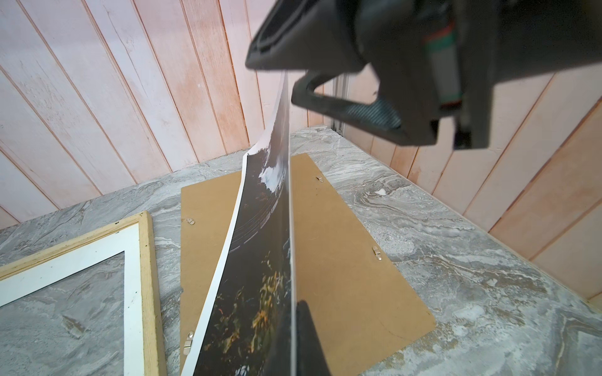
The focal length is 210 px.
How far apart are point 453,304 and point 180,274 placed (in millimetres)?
386

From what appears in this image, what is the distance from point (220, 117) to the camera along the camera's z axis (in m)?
0.51

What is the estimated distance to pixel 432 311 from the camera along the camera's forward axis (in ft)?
0.89

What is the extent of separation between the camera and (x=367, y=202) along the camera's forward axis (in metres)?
0.41

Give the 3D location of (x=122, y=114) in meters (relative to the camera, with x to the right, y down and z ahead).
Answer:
(-0.340, -0.148, 0.417)

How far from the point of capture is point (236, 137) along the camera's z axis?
0.55m

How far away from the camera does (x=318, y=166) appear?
19.61 inches

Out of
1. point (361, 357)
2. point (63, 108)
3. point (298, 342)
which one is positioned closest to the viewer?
point (298, 342)

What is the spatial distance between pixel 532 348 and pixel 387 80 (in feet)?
1.17

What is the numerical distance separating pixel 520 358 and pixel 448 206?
28.1 cm

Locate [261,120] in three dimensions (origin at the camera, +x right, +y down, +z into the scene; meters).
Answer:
(-0.089, -0.184, 0.562)

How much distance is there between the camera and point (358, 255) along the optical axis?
12.98 inches

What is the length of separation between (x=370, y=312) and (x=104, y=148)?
55.8 cm

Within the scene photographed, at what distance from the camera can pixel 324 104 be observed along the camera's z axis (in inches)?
4.86

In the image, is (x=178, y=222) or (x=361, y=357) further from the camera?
(x=178, y=222)

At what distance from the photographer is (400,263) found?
0.32m

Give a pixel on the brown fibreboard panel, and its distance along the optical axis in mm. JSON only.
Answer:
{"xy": [342, 260], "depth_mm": 324}

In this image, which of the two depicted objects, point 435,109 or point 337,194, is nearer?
point 435,109
